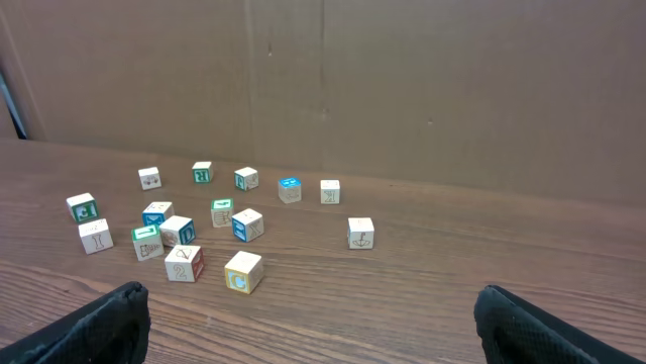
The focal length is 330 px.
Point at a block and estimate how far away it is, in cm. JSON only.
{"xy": [243, 268], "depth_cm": 34.1}
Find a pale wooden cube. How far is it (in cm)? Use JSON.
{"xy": [93, 231], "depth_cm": 40.3}
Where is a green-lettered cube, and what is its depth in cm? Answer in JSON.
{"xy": [82, 203], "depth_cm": 47.0}
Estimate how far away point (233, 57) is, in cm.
61.3
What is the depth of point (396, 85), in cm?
54.9
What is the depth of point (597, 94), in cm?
47.7
